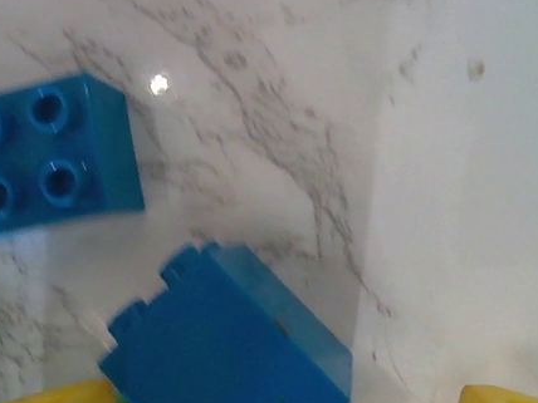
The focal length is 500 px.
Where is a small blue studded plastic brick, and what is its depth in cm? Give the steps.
Pixel: (39, 155)
Edge pixels: (7, 94), (31, 224)
Size in the image = √((31 - 7)² + (224 - 94)²) = 132 px
Actual size ≈ 3.0 cm
Distance = focal length × actual size / size in the image = 500 × 3.0 / 132 = 11.4 cm
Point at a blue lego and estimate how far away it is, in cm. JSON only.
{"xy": [231, 370], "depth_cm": 9.1}
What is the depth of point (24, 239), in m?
0.13
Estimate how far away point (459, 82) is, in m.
0.11
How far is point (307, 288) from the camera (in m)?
0.12
